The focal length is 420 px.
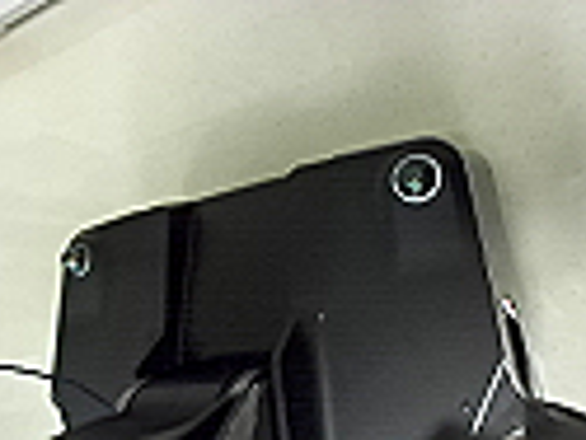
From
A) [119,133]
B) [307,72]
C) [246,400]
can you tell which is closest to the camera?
[246,400]

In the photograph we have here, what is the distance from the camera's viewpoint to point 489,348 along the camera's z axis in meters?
0.39

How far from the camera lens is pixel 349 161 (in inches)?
19.53

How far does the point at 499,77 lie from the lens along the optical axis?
685mm

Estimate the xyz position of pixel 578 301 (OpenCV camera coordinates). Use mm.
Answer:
(422, 122, 589)

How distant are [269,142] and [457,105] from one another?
14.83 inches

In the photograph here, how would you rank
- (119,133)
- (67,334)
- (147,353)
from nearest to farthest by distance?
(147,353) < (67,334) < (119,133)

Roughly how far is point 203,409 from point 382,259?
0.764ft

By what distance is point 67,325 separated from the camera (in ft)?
2.25

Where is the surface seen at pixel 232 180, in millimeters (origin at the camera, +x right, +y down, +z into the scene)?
(-128, -85, 918)

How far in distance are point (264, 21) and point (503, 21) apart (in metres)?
0.49

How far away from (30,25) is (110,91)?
437 millimetres

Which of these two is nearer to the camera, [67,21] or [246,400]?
[246,400]

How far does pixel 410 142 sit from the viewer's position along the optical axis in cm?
46.0

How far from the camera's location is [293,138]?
0.86 metres

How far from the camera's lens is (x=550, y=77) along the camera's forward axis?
2.122 feet

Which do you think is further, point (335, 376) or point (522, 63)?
point (522, 63)

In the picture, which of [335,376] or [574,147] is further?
[574,147]

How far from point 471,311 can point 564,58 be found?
49.6 cm

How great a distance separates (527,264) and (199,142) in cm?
71.0

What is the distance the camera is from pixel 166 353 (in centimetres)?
58.5

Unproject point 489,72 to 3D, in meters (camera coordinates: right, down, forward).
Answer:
(0.336, -0.253, 0.694)

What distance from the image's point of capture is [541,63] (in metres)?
0.66
